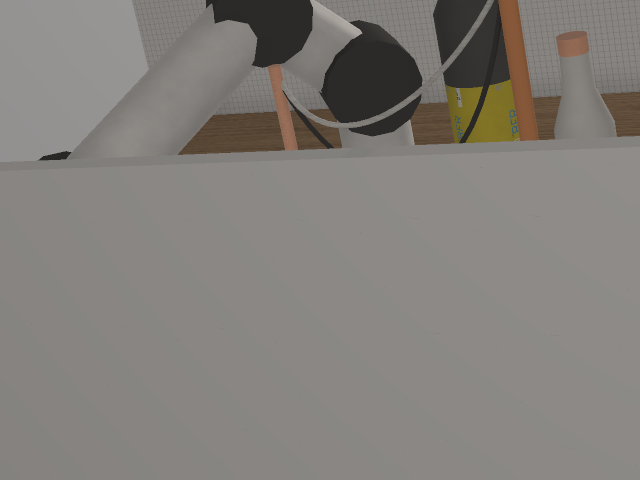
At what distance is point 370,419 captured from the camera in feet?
3.641

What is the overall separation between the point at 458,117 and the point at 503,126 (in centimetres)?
5.1

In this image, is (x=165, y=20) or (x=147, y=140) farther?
(x=165, y=20)

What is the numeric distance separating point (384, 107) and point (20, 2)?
138.67 inches

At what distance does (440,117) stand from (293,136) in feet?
2.304

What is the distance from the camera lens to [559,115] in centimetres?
152.3

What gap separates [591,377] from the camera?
3.336 ft

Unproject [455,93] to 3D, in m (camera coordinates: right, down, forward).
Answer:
(0.148, -0.160, 1.691)

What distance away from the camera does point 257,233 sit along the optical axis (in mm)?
1087

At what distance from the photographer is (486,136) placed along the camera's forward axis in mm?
1691

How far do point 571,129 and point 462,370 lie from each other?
0.514 metres

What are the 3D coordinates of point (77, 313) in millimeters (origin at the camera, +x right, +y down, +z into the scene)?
(-186, 57, 1191)

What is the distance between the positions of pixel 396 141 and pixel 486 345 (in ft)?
2.383

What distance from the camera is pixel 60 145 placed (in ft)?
17.008

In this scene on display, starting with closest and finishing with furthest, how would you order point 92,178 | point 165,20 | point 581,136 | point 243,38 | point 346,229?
point 346,229 → point 92,178 → point 581,136 → point 243,38 → point 165,20

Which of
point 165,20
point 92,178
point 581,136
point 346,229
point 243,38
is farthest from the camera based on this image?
point 165,20

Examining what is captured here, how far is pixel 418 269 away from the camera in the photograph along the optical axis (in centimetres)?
104.1

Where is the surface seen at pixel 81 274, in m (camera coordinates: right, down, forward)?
(-0.181, 0.026, 1.173)

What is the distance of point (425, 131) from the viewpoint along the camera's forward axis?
82.20 inches

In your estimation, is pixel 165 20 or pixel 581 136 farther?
pixel 165 20

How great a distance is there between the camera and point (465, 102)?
1.686m

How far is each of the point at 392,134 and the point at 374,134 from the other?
0.103 feet

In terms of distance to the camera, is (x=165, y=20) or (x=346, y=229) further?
(x=165, y=20)
